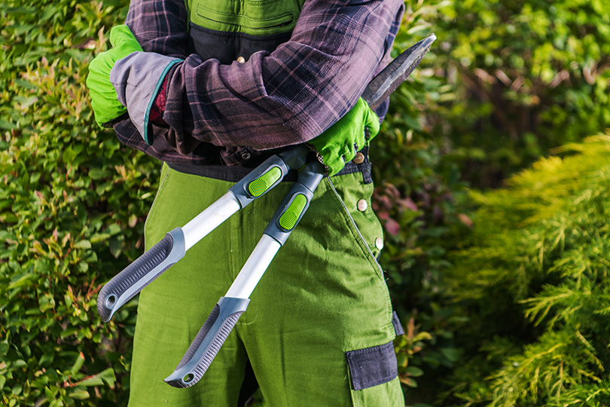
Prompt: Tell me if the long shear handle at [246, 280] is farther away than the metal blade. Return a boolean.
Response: false

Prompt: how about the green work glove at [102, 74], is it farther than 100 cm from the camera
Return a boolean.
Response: true

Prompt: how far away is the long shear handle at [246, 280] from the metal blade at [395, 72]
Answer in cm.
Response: Roughly 48 cm in a straight line.

